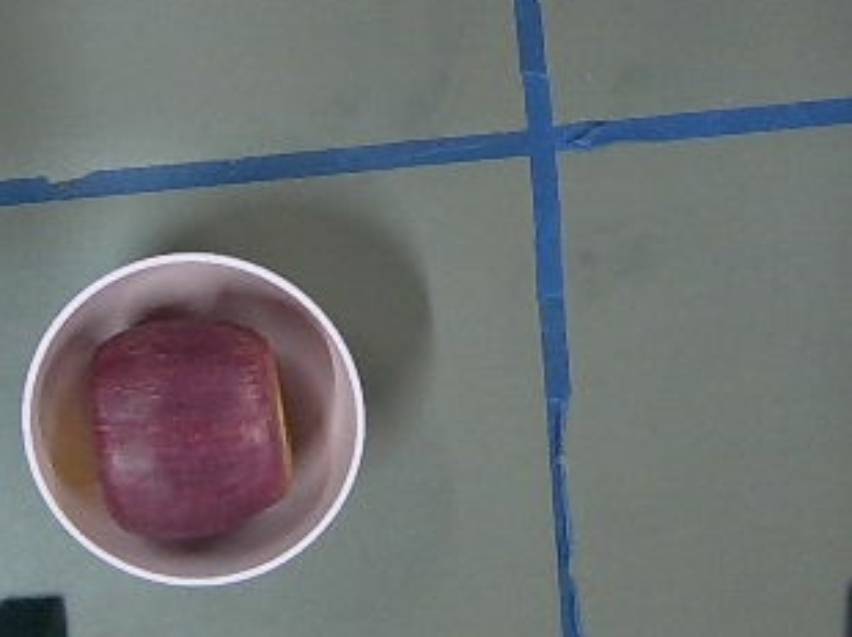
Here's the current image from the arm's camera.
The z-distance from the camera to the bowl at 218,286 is 47.4 cm.
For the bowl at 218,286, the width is 11.9 cm.
